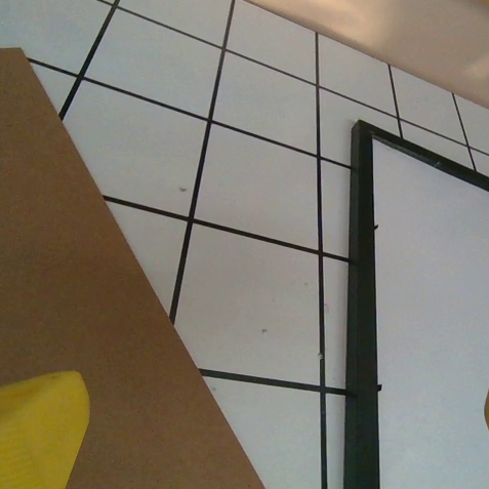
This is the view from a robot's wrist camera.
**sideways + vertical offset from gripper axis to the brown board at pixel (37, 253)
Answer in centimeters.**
The in-plane displacement from the gripper axis to the brown board at pixel (37, 253) amounts to 13.9 cm left and 3.2 cm down.

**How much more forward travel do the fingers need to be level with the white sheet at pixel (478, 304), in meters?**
Roughly 0.221 m.

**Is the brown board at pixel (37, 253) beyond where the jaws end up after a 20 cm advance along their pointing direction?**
no

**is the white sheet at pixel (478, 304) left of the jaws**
no

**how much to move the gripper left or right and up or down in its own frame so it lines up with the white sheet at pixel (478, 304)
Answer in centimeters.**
Move the gripper 16.7 cm right and 12.8 cm down.

